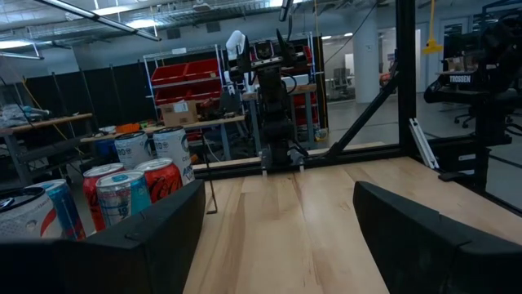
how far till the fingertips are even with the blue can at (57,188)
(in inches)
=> roughly 6.6 in
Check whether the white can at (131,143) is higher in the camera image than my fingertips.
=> yep
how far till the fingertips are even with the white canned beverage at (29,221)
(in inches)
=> roughly 2.9 in
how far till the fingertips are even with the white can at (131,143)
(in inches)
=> roughly 13.4 in
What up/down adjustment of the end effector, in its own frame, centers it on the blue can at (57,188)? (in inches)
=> 3.4 in down
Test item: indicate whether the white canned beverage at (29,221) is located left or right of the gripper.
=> left
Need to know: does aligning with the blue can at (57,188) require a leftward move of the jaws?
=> yep
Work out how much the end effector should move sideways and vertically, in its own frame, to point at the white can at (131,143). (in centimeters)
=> 24.2 cm left; 9.2 cm down
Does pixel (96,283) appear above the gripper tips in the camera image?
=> nope
